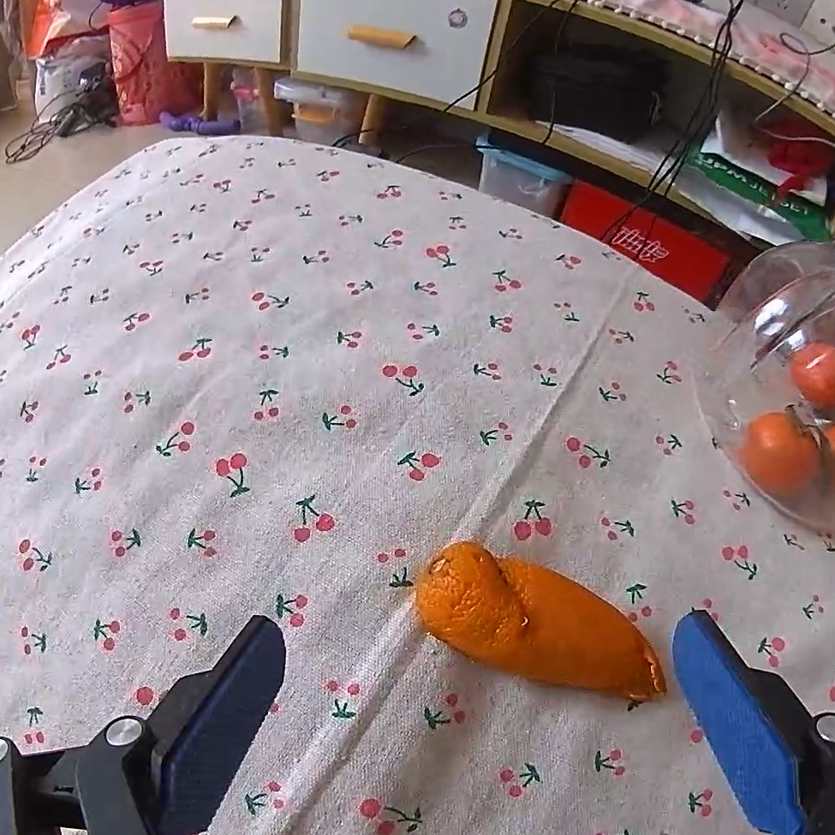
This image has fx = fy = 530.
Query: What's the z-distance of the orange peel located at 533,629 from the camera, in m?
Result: 0.149 m from the camera.
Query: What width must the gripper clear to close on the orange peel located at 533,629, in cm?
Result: It measures about 3.4 cm.
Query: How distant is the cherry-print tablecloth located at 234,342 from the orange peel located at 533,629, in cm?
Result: About 16.9 cm.
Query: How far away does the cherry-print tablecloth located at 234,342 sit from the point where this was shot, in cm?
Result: Roughly 20.5 cm from the viewpoint.
